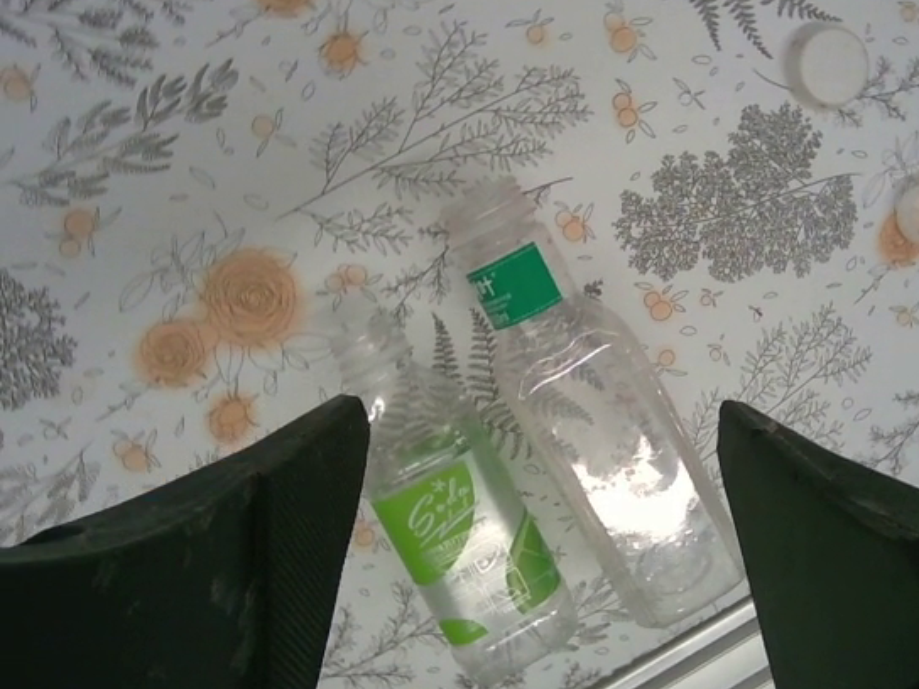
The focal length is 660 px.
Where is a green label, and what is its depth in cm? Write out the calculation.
Location: (516, 287)
Edges: (481, 304), (547, 271)
Apparent size = sqrt((547 - 481)^2 + (304 - 271)^2) = 74 px
Actual size: about 3.2 cm
Depth = focal length * actual size / apparent size = 660 * 3.2 / 74 = 28.5 cm
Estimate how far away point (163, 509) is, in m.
0.082
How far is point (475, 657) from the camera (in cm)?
27.3
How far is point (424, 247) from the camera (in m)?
0.312
